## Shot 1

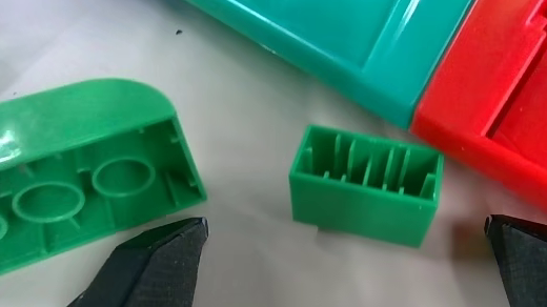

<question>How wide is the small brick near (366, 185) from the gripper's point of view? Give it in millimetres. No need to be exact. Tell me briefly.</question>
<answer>The real width of the small brick near (366, 185) is roughly 31 millimetres.</answer>
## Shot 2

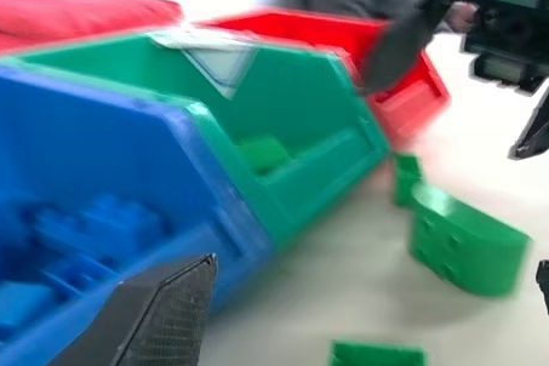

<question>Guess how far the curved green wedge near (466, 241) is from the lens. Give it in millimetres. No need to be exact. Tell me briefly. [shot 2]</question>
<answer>In camera coordinates, the curved green wedge near (466, 241) has a depth of 209 millimetres.</answer>
